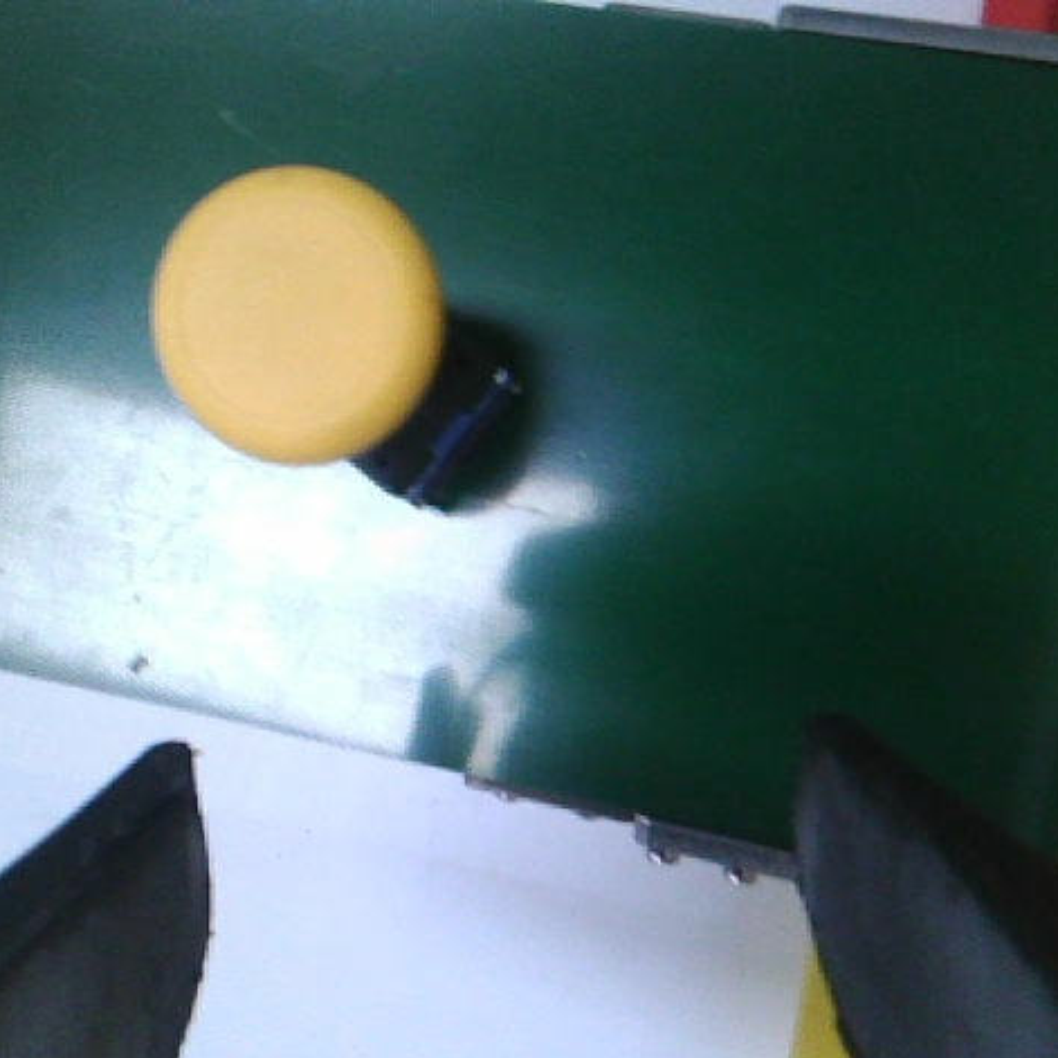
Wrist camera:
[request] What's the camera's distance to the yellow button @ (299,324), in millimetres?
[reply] About 143 mm
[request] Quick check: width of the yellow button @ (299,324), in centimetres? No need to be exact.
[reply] About 4 cm
